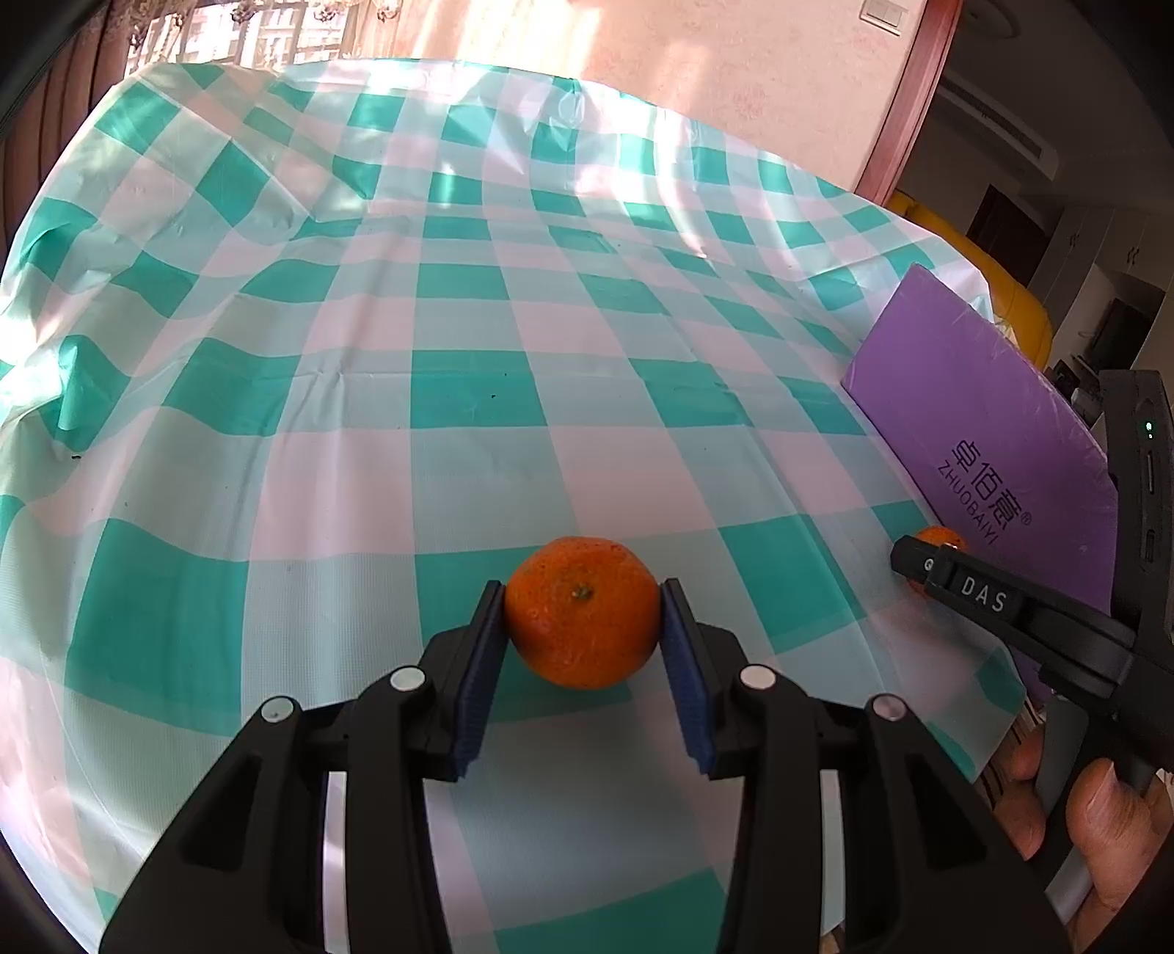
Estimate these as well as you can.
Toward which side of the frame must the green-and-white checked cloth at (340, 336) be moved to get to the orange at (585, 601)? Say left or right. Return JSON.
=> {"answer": "right"}
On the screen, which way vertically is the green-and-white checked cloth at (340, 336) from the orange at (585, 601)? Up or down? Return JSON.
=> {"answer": "up"}
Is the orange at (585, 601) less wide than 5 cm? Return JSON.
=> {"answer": true}
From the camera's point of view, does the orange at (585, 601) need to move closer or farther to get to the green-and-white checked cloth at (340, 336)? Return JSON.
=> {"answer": "farther"}
